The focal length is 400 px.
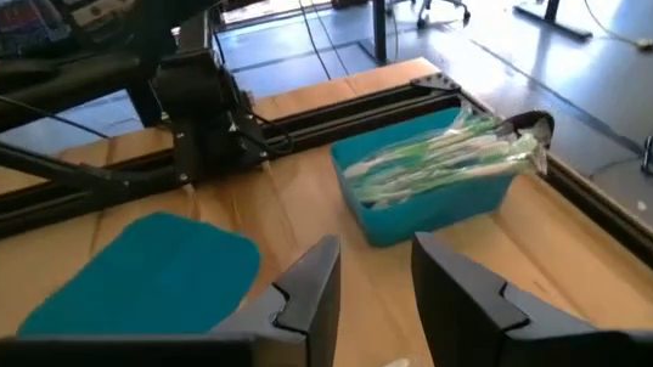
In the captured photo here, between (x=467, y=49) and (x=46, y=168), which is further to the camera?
(x=467, y=49)

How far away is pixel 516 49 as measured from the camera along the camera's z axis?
257.0 centimetres

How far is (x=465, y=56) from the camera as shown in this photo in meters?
2.56

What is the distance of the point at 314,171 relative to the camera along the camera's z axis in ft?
1.75

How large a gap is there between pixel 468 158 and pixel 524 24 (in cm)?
298.8

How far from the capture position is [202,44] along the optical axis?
0.48 metres

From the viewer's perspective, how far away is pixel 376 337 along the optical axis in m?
0.35

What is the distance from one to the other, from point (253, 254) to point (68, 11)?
271 mm

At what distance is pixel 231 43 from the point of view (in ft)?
10.13

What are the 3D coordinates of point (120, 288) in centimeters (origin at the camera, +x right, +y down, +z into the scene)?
(-21.5, 11.0, 42.2)

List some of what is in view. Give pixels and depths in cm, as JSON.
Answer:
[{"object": "teal lid", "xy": [147, 270], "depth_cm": 43.6}, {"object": "teal bin", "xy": [437, 214], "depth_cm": 41.2}]

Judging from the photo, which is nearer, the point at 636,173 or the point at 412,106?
the point at 412,106

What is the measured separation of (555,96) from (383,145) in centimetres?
206.5

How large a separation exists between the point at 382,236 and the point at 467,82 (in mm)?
2174

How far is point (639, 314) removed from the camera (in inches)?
13.10

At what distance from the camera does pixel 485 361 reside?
0.06m

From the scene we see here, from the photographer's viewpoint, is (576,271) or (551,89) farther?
(551,89)

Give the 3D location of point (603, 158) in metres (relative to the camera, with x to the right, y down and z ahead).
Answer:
(1.238, -0.111, 1.690)
